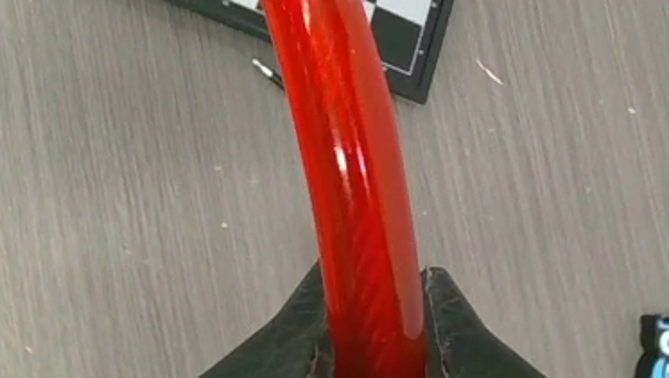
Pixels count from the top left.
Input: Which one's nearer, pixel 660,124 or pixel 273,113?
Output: Pixel 273,113
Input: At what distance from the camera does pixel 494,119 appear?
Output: 537 mm
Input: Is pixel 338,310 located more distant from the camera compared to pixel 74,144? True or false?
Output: False
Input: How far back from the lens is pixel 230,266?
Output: 470 mm
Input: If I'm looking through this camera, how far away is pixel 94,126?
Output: 459 mm
